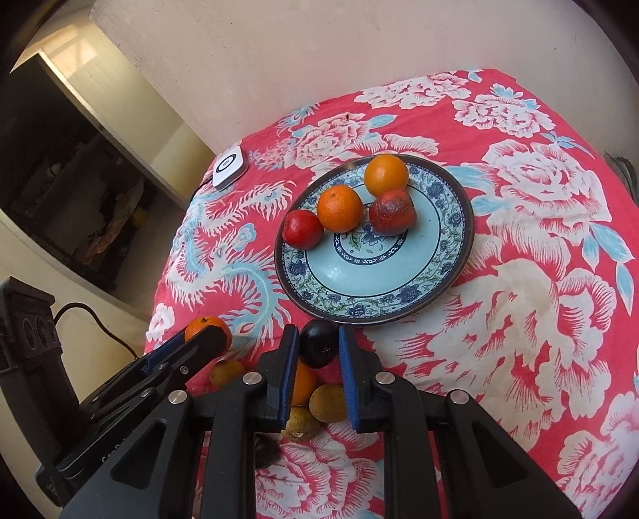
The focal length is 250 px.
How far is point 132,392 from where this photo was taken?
3.38 inches

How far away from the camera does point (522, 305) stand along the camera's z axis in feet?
0.347

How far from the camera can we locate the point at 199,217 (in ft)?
1.054

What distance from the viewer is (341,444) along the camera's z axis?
0.383ft

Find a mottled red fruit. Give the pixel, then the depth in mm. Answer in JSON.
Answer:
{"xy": [392, 212], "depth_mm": 145}

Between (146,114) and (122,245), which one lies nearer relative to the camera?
(146,114)

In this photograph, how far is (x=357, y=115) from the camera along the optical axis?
27.8cm

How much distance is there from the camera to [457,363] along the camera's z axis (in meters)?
0.112

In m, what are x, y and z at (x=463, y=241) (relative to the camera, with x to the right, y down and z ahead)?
(0.087, -0.016, 0.131)

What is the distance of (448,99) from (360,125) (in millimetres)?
126

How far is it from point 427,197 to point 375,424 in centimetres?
15.8

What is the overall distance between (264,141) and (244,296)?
0.276m

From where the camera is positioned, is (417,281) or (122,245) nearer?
(417,281)

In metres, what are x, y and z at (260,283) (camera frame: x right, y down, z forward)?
(-0.051, 0.013, 0.205)

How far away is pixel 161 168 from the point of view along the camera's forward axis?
116.3 centimetres

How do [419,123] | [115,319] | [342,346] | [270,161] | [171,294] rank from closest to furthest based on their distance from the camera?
[342,346], [419,123], [171,294], [270,161], [115,319]

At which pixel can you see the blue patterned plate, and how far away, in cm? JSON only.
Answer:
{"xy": [435, 255], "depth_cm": 14.4}

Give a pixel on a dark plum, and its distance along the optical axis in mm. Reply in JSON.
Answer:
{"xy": [318, 348], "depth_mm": 117}

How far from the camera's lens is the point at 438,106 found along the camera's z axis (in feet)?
0.738

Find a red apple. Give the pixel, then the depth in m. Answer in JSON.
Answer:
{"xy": [302, 228], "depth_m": 0.175}

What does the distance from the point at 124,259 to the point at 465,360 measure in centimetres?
303.7
